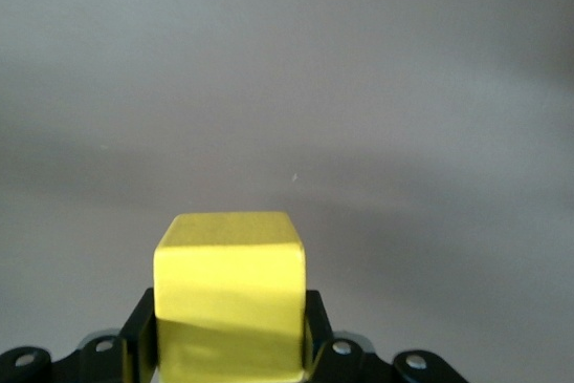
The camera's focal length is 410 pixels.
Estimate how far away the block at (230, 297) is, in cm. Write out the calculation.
Real size ≈ 5.0 cm
Endpoints: (156, 301), (305, 295)
Apparent size = √((305 − 156)² + (301 − 295)²) = 149 px
Depth = focal length × real size / apparent size = 410 × 5.0 / 149 = 13.8 cm
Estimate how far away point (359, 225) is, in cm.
36.2
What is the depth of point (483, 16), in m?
0.318
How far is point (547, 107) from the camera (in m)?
0.332
